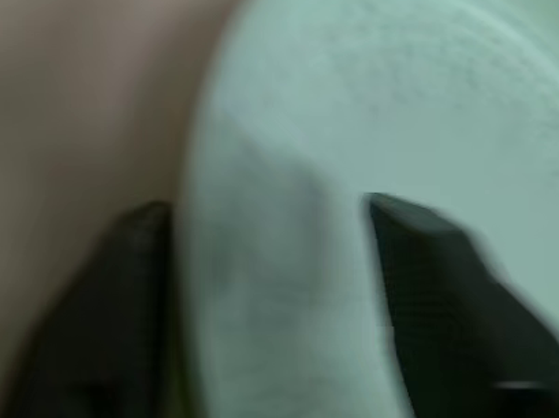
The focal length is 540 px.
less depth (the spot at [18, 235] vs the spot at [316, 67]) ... The spot at [18, 235]
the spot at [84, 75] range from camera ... 99 millimetres
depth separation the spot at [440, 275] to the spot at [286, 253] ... 33 millimetres
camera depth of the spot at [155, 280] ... 80 millimetres
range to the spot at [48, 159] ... 92 millimetres
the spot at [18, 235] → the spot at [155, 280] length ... 26 millimetres
